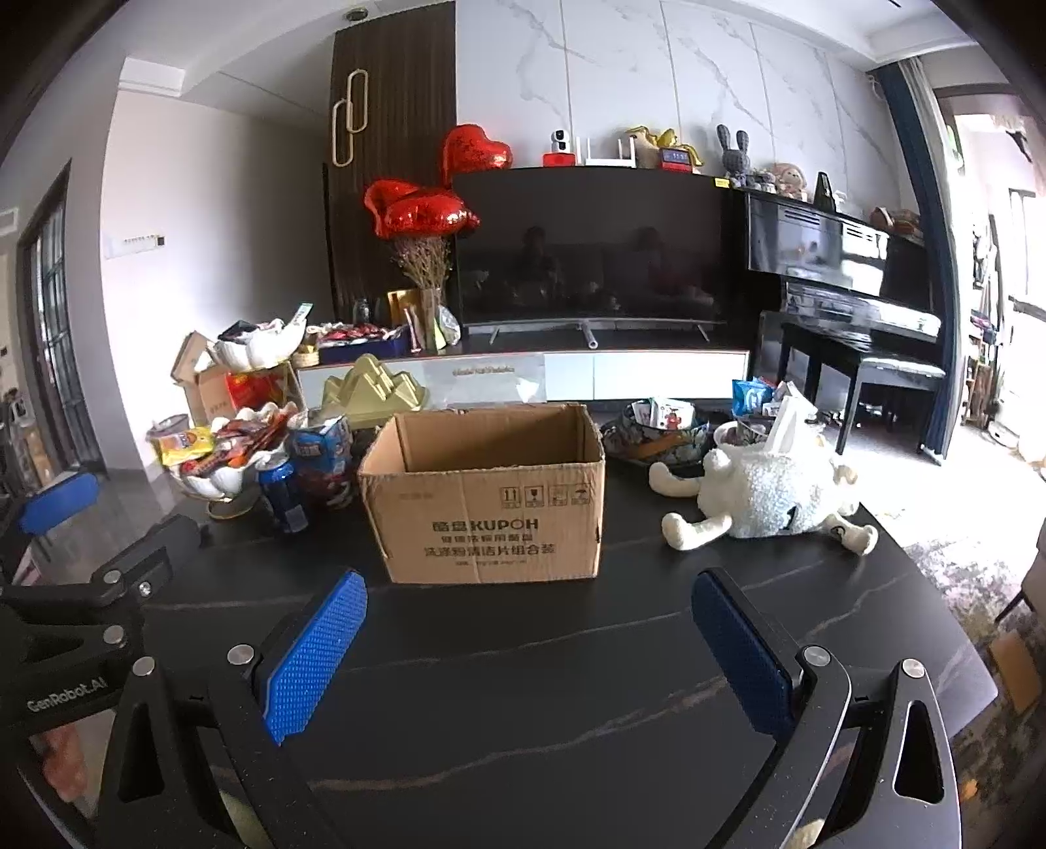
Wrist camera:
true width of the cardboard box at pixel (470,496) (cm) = 23
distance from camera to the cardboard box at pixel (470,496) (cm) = 37
